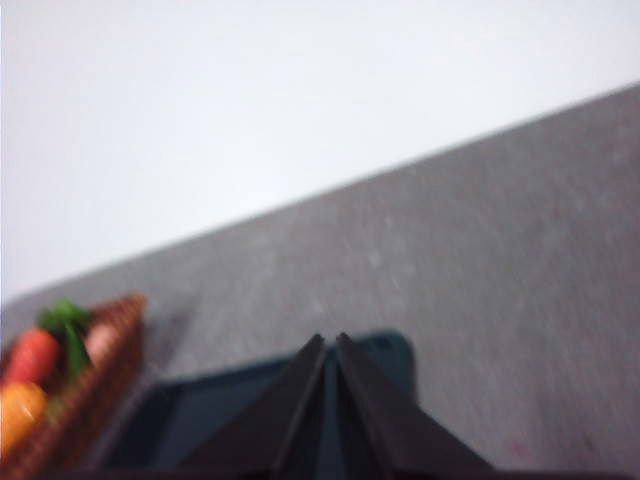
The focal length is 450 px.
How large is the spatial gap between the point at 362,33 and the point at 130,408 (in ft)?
1.793

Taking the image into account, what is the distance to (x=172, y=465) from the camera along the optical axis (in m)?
0.347

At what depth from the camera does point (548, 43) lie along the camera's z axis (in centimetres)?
61.8

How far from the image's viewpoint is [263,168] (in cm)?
75.1

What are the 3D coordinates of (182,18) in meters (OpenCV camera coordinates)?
(-0.208, -0.315, 0.648)

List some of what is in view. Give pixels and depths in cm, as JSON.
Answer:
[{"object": "black tray", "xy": [200, 421], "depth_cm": 37.6}]

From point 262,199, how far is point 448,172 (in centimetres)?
31.9

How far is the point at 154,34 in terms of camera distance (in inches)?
26.08

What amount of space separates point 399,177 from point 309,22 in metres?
0.256

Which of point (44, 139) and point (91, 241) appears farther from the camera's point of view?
point (91, 241)

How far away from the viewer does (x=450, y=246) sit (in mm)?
472

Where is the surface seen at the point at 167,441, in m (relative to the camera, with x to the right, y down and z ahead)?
(-0.132, 0.167, 0.373)

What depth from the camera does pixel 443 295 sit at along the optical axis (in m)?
0.406

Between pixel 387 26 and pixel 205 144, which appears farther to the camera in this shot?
pixel 205 144

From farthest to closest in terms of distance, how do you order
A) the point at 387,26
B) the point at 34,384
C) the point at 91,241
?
the point at 91,241 → the point at 387,26 → the point at 34,384

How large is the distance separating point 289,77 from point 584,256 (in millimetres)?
474

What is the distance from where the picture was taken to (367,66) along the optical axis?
0.653 metres

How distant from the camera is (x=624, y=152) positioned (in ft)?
1.633
